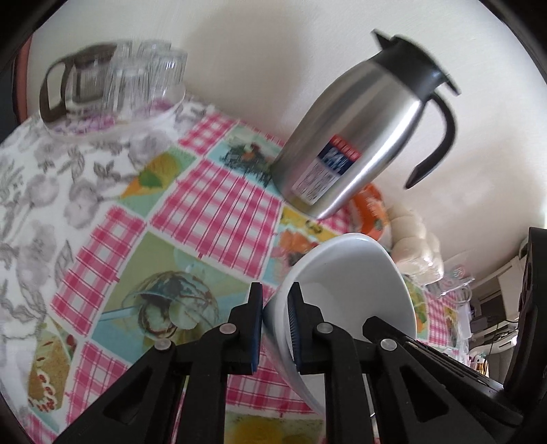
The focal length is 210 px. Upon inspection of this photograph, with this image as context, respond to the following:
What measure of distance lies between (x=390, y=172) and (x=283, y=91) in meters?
0.271

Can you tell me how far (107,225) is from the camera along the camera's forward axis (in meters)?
0.158

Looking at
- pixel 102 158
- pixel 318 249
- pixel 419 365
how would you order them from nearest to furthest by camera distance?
pixel 419 365 → pixel 318 249 → pixel 102 158

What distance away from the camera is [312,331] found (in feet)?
0.256

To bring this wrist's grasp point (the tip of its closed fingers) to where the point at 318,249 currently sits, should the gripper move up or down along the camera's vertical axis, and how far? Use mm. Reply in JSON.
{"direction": "up", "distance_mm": 27}

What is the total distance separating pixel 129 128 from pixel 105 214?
136 millimetres

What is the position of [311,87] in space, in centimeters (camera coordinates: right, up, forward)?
(6.7, 25.7, 29.7)

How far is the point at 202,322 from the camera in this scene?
0.535 feet

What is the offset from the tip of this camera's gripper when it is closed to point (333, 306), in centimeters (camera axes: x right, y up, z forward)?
(5.1, -2.5, 3.3)

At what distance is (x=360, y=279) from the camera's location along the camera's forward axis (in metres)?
0.150

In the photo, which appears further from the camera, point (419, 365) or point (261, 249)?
point (261, 249)

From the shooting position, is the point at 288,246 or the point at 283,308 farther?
the point at 288,246

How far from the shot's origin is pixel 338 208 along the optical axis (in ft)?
0.967

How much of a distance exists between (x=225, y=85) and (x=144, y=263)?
34.6cm

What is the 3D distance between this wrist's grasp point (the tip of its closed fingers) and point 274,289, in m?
0.083

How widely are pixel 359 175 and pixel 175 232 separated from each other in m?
0.214

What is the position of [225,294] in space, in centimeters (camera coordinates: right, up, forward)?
(-4.3, -5.6, 18.6)

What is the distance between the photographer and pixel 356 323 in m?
0.156

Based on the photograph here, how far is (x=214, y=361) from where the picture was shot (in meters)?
0.061

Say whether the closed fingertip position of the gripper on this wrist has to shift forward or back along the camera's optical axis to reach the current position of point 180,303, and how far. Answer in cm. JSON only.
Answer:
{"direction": "forward", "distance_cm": 3.2}

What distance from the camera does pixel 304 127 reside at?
231mm

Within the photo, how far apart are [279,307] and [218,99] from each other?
398 millimetres

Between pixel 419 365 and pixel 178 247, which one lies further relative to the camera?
pixel 178 247

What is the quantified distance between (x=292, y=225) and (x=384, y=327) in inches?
6.76

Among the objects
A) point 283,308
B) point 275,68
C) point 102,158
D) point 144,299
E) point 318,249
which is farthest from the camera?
point 275,68

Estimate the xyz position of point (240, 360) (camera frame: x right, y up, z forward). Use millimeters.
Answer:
(-11, -46, 66)

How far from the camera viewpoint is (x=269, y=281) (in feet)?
0.700
